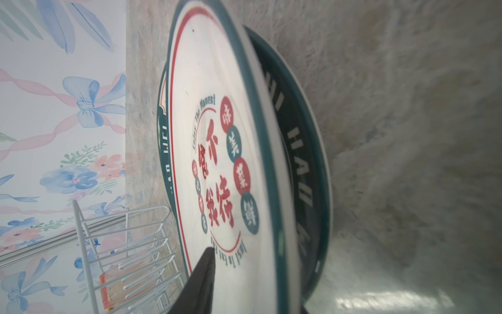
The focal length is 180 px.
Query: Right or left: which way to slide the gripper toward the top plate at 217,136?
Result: Pretty sure it's left.
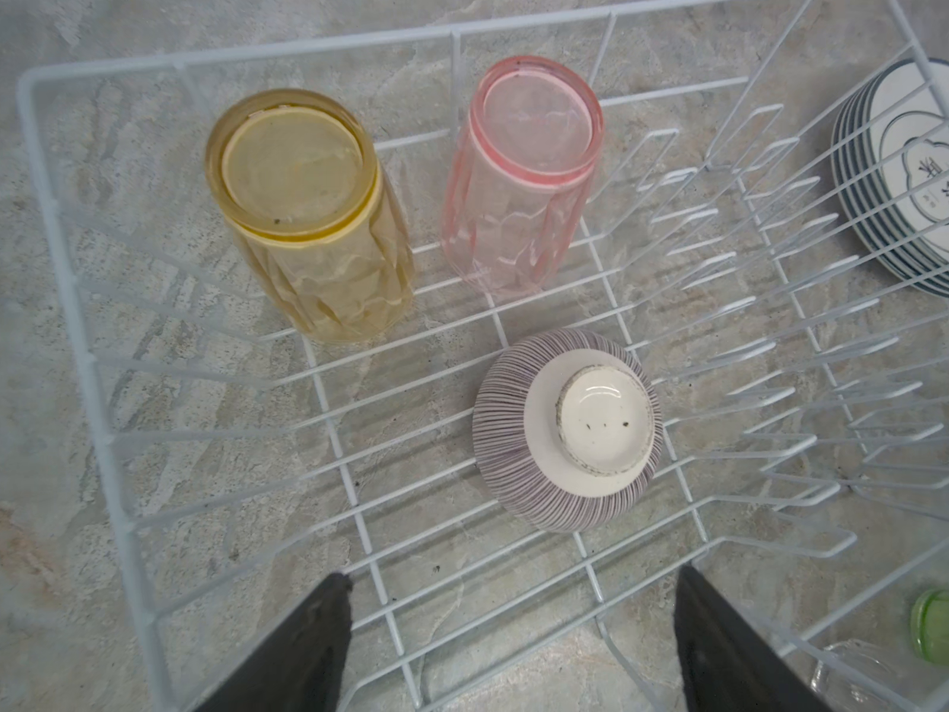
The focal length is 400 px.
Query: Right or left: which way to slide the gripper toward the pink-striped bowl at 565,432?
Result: Pretty sure it's right.
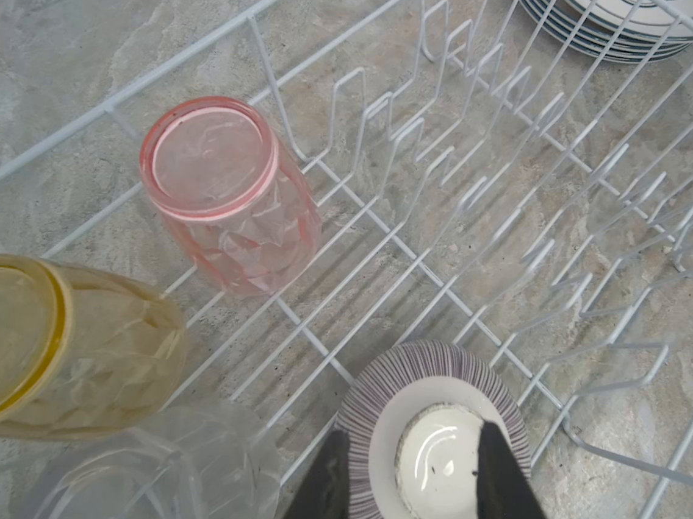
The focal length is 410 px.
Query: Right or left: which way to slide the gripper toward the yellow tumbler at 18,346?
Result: Pretty sure it's left.
